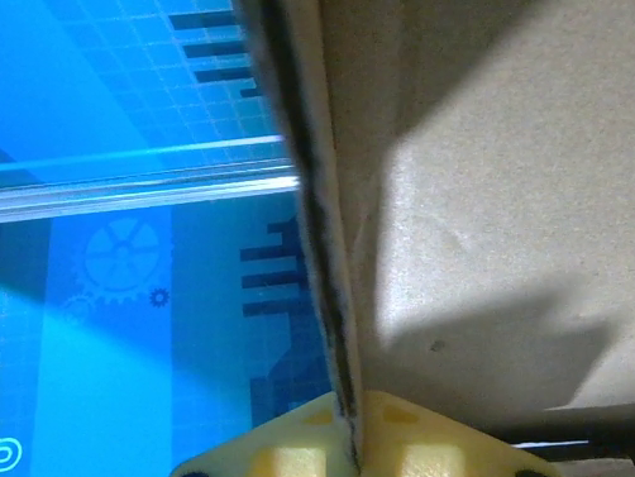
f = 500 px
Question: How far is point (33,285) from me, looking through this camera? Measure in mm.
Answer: 776

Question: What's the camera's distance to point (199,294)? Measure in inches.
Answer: 29.7

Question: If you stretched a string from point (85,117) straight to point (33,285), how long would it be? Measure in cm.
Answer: 29.2

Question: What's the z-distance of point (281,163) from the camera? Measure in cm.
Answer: 78.0

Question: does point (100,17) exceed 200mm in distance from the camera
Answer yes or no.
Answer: yes

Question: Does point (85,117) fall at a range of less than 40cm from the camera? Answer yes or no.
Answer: no

